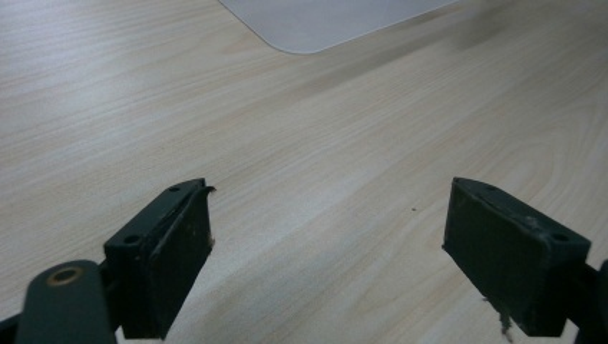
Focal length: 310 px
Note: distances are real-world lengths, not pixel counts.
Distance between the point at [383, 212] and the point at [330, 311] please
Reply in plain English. About 2.2 in.
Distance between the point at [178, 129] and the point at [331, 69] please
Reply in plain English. About 4.5 in.
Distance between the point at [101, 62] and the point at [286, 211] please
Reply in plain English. About 6.1 in.
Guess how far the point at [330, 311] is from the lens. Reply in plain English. The depth is 5.1 in.
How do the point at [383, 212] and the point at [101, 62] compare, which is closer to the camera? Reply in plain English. The point at [383, 212] is closer.
